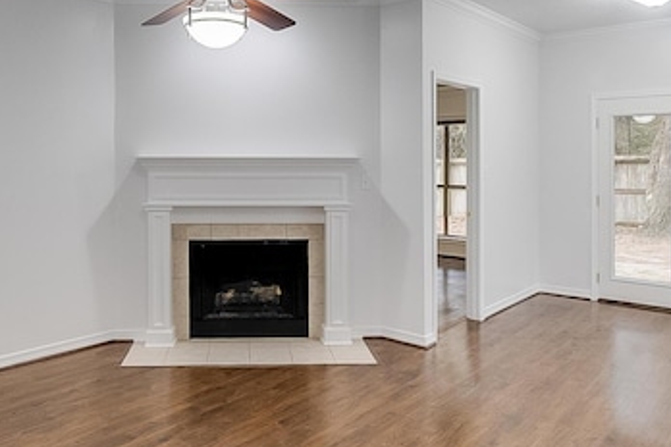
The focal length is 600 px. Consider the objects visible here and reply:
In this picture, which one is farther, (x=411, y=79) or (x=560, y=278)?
(x=560, y=278)

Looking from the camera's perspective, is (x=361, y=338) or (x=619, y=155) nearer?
(x=361, y=338)

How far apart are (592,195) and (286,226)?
11.0 ft

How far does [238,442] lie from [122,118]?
2.63 metres

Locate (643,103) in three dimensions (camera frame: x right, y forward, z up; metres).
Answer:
(2.89, 6.05, 1.17)

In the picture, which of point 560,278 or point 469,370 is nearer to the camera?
point 469,370

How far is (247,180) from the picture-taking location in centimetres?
458

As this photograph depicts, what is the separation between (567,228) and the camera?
6537mm

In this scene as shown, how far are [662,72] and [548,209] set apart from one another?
5.45 ft

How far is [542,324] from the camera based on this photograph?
5550 mm

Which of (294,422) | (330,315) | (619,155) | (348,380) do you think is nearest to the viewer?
(294,422)

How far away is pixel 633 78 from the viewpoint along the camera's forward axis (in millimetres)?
6074

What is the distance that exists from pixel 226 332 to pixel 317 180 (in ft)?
4.64

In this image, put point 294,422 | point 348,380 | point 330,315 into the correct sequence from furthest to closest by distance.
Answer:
point 330,315
point 348,380
point 294,422

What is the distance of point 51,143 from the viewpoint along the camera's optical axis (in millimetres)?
4073

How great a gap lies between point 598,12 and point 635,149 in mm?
1425

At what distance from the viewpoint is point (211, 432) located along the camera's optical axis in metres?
3.20

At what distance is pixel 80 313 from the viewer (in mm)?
4398

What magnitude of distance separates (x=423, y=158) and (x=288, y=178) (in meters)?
1.05

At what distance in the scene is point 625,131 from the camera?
621 cm

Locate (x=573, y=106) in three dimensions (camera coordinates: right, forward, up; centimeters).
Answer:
(239, 639, 121)

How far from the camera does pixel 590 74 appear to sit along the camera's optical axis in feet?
20.6

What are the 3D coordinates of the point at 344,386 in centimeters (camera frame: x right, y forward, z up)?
(3, 394, -102)
